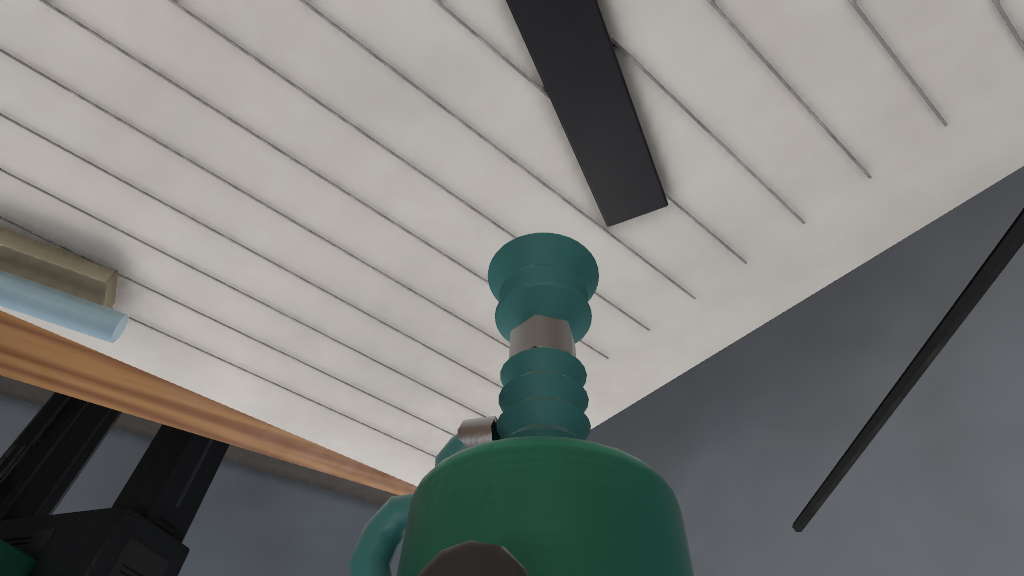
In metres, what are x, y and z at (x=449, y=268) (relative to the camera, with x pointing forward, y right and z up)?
(0.489, -0.055, 0.017)

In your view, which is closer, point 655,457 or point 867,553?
point 867,553

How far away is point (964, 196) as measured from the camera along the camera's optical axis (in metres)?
0.421

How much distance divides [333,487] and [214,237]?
2.007 metres

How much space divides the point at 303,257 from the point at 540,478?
46.3 cm

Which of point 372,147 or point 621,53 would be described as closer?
point 621,53

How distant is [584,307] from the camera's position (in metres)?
0.111

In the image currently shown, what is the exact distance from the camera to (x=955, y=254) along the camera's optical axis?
3.123 feet

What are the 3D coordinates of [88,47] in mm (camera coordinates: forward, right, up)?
(374, -286, 163)

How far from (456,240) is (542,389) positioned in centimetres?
38.3

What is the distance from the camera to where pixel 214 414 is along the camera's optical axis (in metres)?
0.657

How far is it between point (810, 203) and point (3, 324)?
2.535 feet

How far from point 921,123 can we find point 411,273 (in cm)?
40.3

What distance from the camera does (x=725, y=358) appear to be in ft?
4.450

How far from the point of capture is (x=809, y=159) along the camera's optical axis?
406 millimetres

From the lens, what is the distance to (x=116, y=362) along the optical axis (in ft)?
1.968

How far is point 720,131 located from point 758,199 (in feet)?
0.230

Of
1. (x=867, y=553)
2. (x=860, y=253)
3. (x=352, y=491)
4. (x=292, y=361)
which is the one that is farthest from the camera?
(x=352, y=491)

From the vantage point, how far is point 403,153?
0.416 m

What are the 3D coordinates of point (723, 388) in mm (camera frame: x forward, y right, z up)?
(1321, 505, -240)

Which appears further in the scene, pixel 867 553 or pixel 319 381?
pixel 867 553

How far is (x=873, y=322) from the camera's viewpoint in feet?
3.409

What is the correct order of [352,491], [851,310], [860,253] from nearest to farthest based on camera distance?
[860,253] → [851,310] → [352,491]
